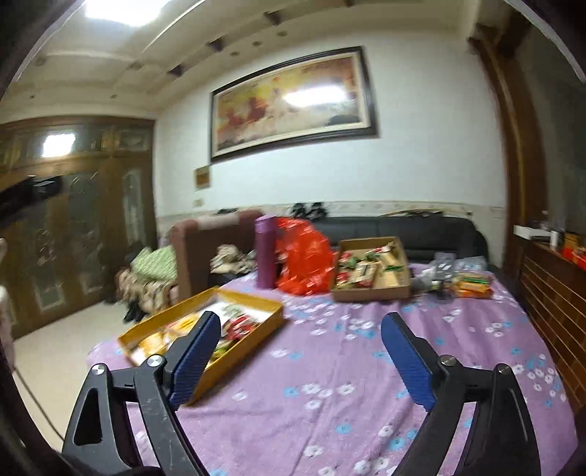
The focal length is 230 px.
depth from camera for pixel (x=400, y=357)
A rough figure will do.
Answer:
0.1 m
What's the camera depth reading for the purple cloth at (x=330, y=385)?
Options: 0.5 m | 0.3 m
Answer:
0.3 m
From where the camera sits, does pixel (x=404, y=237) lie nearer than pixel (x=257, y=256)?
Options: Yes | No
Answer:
No
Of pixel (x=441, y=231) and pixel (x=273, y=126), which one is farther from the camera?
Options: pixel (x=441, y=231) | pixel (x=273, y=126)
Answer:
pixel (x=273, y=126)
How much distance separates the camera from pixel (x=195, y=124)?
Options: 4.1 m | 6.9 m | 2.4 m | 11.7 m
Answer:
2.4 m
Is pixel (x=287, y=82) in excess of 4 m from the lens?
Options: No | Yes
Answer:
No
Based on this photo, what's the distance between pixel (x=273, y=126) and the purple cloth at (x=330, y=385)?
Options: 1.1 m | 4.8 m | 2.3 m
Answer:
2.3 m
